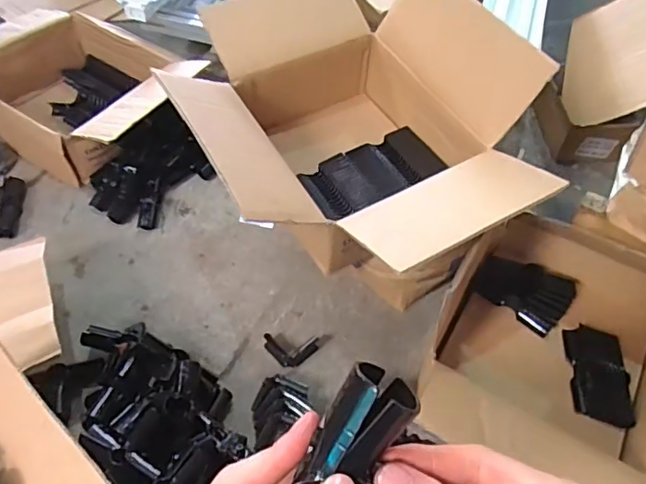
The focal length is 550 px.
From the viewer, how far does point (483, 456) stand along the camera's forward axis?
25.5cm

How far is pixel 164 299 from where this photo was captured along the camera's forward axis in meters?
0.912

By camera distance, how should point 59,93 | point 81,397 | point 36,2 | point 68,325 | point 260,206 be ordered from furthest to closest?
point 36,2 → point 59,93 → point 68,325 → point 81,397 → point 260,206

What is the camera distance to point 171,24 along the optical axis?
1.220 m

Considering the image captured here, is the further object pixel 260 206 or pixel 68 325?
pixel 68 325

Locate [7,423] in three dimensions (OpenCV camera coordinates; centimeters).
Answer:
(-34.6, 20.0, 59.5)

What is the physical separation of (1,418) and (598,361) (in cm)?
76.2

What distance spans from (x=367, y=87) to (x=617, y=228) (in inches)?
18.68

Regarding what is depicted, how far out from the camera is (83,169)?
3.414 feet

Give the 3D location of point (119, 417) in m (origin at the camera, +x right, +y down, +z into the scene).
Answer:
(-0.265, 0.228, 0.709)

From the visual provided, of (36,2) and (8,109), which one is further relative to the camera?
(36,2)

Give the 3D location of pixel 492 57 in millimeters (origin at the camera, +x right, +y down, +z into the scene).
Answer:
(235, -256, 775)

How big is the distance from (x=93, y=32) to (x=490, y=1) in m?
0.877

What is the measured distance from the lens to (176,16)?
4.012 ft

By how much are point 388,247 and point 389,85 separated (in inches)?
15.57

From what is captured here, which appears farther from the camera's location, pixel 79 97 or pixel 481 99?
pixel 79 97

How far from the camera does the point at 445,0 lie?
0.819m

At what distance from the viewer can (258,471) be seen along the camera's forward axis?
251 mm

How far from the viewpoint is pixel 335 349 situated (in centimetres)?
86.7

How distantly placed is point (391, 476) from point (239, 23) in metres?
0.757

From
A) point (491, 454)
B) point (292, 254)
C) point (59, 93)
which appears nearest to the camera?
point (491, 454)

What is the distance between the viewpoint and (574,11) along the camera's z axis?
137.9cm

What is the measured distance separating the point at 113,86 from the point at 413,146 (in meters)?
0.742
